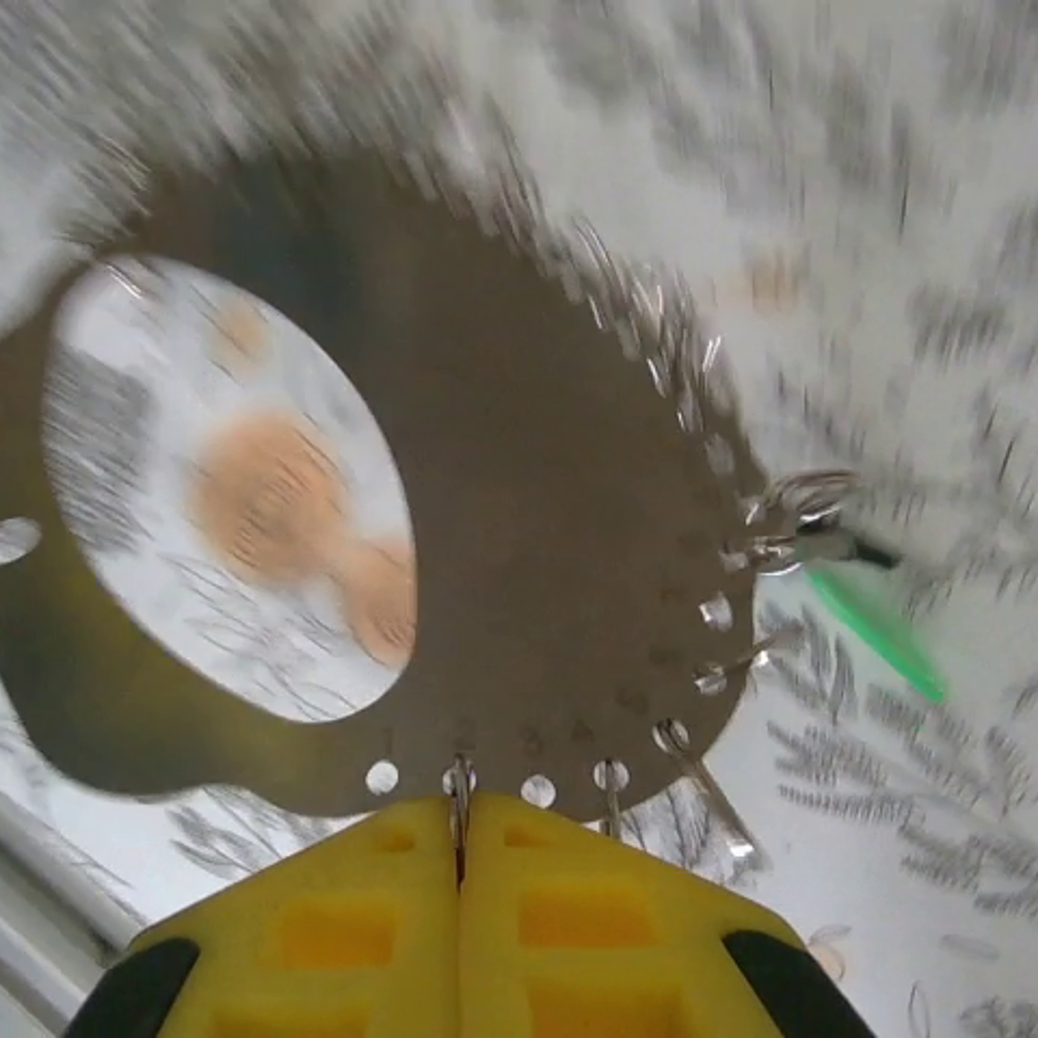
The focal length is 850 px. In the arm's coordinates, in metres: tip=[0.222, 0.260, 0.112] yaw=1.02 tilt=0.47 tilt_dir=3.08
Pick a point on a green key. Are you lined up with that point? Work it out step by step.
Green key: at (879, 630)
Going straight down, the gripper lands at: (553, 665)
Offset right in the picture ≈ 0.067 m
Offset up in the picture ≈ 0.009 m
Picture right, in the arm's axes = (cos(yaw), sin(yaw)) = (cos(1.02), sin(1.02)) = (0.523, 0.852)
Picture up, in the arm's axes = (-sin(yaw), cos(yaw)) = (-0.852, 0.523)
Move = offset right × picture right + offset up × picture up = 0.067 × (0.523, 0.852) + 0.009 × (-0.852, 0.523) = (0.027, 0.062) m
New position = tip + move = (0.222, 0.260) + (0.027, 0.062) = (0.249, 0.322) m
Length of the move = √(0.027² + 0.062²) = 0.068 m
Lined up (within 0.02 m)? 0.068 ≥ 0.02, so no
